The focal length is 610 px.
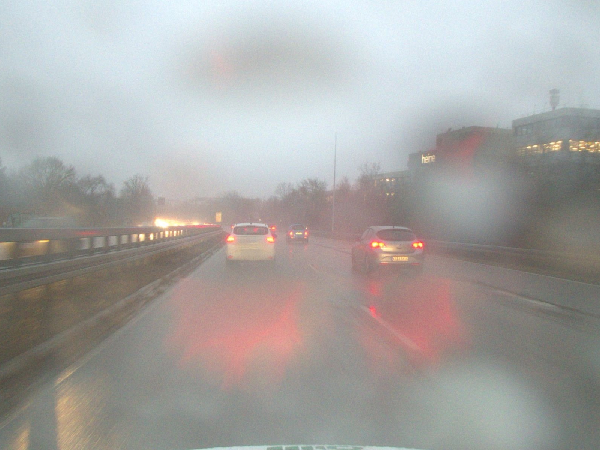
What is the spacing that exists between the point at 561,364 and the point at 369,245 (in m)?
11.3

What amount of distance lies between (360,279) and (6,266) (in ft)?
35.5

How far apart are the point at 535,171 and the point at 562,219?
14.4 ft

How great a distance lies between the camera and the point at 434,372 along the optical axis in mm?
6421

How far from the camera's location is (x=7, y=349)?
22.1ft

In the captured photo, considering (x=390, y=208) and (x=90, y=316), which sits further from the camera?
(x=390, y=208)

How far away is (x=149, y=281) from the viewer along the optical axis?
15.0 m

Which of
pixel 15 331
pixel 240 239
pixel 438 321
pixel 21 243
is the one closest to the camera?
pixel 15 331

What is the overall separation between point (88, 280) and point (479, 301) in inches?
346

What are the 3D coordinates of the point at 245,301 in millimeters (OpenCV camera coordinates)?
(-1784, 2370, 19613)

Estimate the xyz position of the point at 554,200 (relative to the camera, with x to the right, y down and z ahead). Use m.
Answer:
(12.00, -1.12, 28.94)

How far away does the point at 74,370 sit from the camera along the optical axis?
252 inches

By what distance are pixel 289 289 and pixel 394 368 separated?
12.8 meters

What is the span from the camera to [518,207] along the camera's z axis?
30921 mm

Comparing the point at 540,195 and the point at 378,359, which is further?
the point at 540,195

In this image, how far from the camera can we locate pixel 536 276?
1927cm

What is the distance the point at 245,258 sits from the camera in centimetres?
1960

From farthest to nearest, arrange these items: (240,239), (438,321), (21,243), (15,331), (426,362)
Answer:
(240,239) → (438,321) → (21,243) → (15,331) → (426,362)

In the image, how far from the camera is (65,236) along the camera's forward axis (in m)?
10.7

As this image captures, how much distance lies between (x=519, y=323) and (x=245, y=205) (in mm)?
11544

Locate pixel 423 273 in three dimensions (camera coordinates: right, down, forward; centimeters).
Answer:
(362, 137, 1786)

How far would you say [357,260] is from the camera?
707 inches

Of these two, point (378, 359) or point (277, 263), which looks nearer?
point (378, 359)
